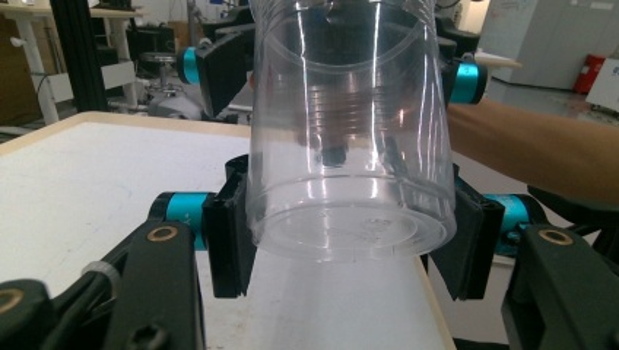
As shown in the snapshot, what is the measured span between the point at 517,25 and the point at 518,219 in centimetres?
581.7

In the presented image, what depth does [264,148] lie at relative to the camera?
0.087 meters

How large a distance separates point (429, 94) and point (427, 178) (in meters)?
0.024

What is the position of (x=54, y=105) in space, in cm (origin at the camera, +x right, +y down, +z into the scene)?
(-146.0, -39.7, 179.8)

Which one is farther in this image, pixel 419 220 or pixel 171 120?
pixel 171 120

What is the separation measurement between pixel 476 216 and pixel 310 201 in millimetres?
42

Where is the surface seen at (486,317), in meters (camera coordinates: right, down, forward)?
(0.575, 0.462, 1.021)

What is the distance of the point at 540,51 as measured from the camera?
15.225ft

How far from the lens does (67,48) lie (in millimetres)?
1114

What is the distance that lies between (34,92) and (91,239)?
8.092ft

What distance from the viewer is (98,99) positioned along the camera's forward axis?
3.971 ft

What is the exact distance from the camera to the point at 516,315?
0.237 ft

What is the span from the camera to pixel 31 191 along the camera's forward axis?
0.339 metres

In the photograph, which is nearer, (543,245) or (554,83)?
(543,245)

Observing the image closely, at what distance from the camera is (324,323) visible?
232 millimetres

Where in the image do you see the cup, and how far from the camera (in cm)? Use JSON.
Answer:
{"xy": [351, 137], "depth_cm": 8.0}

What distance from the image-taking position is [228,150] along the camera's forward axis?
0.486 metres
